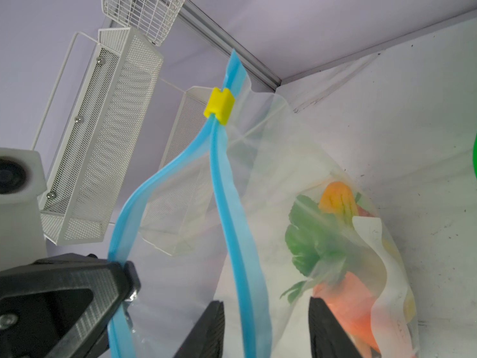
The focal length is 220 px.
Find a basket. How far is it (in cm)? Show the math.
Pixel: (108, 113)
Opposite edges: (62, 244), (136, 29)
Apparent size = sqrt((136 - 62)**2 + (244 - 29)**2) = 227 px
Physical size ~ 32.0 cm
Depth = focal length * physical size / apparent size = 220 * 32.0 / 227 = 31.0 cm
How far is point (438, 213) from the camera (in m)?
0.27
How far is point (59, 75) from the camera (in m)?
0.39
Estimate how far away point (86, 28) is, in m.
0.41
